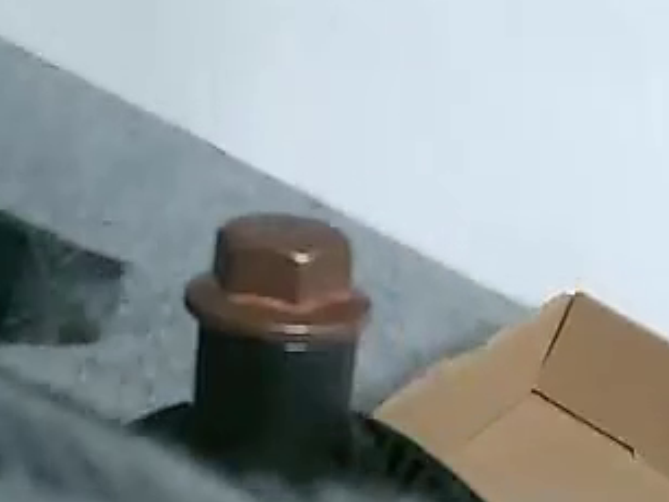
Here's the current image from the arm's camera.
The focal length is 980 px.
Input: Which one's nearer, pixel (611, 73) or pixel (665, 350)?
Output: Pixel (665, 350).
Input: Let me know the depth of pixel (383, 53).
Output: About 494 millimetres.
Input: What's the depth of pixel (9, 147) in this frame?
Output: About 473 millimetres.
